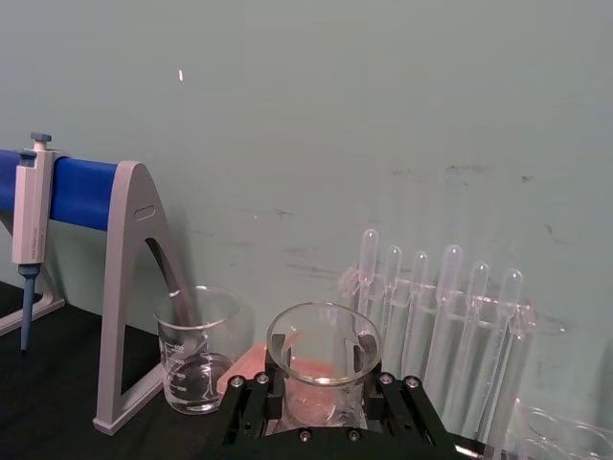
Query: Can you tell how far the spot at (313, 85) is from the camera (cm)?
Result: 36.5
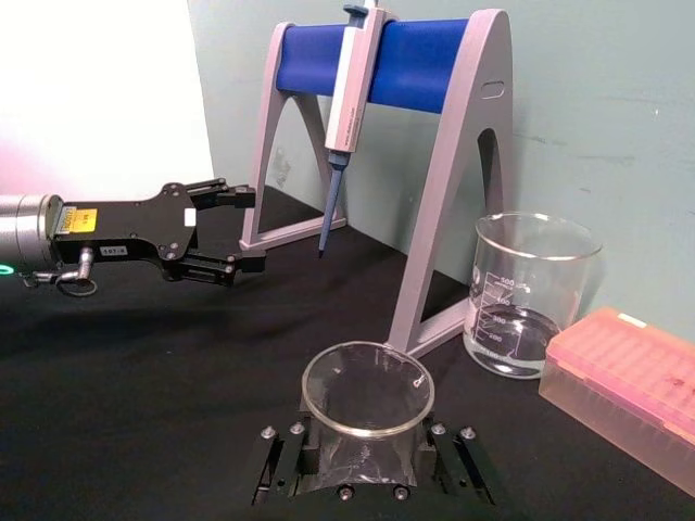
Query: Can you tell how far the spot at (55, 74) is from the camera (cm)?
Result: 84.2
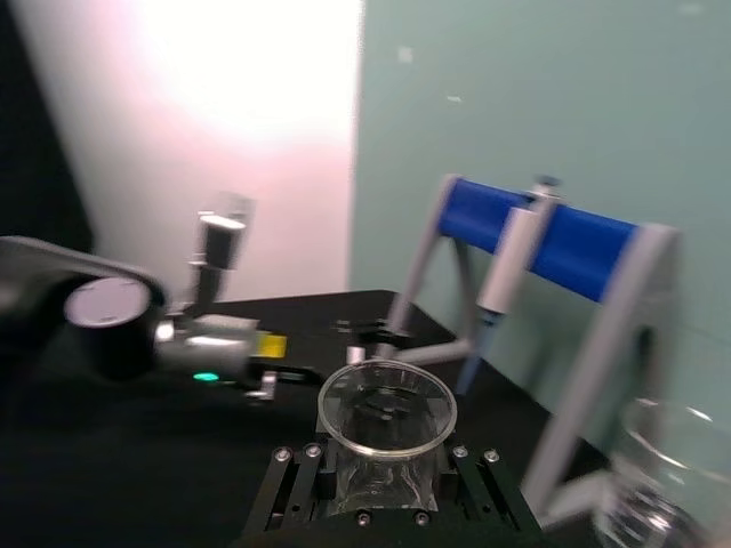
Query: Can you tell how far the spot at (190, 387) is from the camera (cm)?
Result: 55.7
